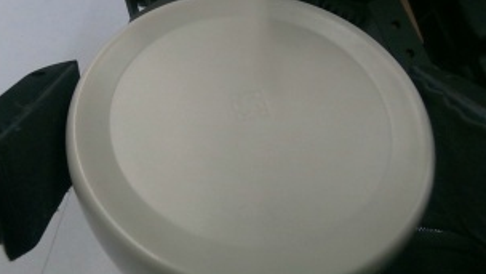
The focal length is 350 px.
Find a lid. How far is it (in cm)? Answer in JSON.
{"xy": [250, 141], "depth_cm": 7.4}
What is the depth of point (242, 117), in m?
0.077
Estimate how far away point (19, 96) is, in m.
0.076
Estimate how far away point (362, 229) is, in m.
0.065
